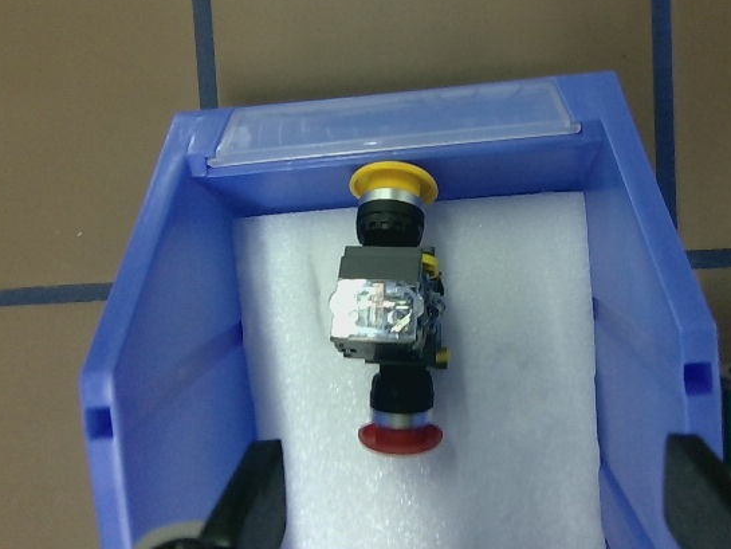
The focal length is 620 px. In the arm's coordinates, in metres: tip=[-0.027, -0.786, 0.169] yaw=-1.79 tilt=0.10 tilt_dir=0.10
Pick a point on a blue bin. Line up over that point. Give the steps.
Blue bin: at (165, 388)
Spot straight below the gripper: (457, 339)
Offset right in the picture: about -0.114 m
Offset up in the picture: about -0.004 m
Picture right, in the arm's axes = (cos(yaw), sin(yaw)) = (cos(-1.79), sin(-1.79)) = (-0.217, -0.976)
Picture up, in the arm's axes = (-sin(yaw), cos(yaw)) = (0.976, -0.217)
Move = offset right * picture right + offset up * picture up = -0.114 * (-0.217, -0.976) + (-0.004) * (0.976, -0.217) = (0.021, 0.112) m
Target = tip + move = (-0.027, -0.786) + (0.021, 0.112) = (-0.006, -0.674) m
Length of the move = sqrt(0.021^2 + 0.112^2) = 0.114 m
Already lined up (within 0.02 m)? 0.114 >= 0.02, so no
